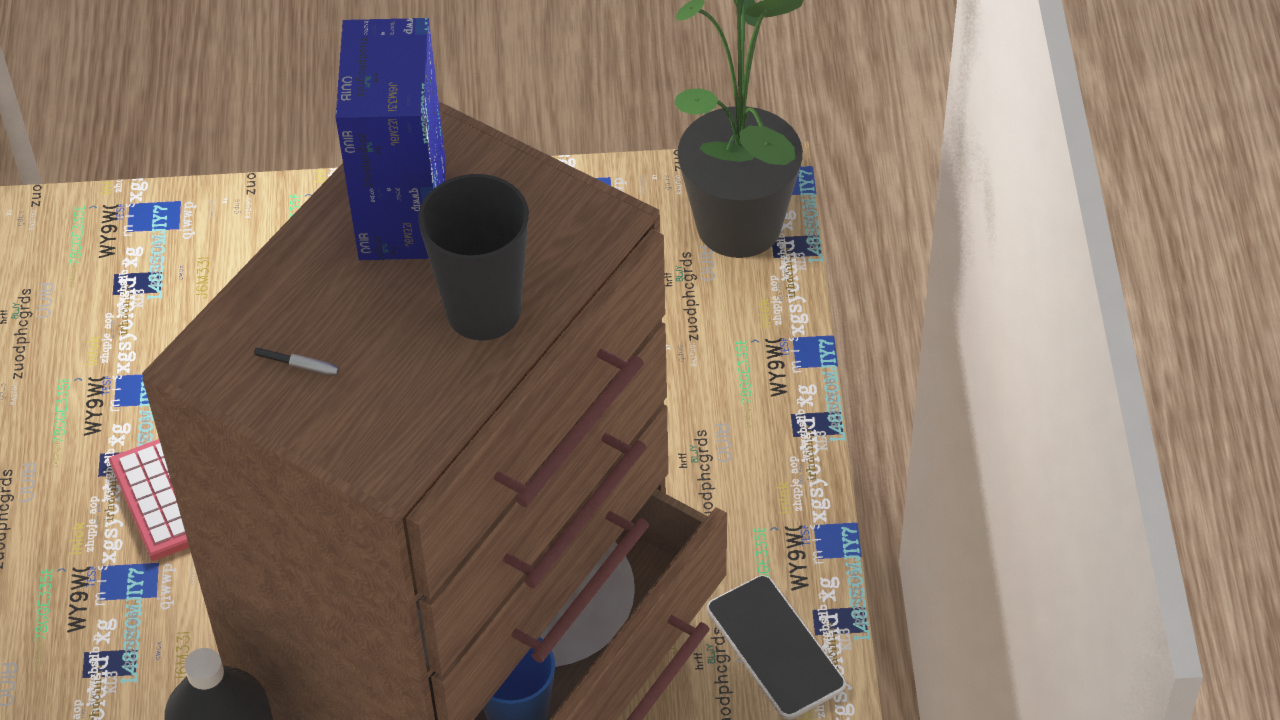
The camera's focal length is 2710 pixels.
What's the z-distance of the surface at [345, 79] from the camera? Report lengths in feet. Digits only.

7

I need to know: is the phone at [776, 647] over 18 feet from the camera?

no

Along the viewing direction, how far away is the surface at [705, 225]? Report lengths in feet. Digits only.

9

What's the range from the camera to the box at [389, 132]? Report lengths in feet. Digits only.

7

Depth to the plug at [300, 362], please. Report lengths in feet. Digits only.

7

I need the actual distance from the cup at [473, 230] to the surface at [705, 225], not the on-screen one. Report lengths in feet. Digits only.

3

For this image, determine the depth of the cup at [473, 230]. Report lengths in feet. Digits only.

7

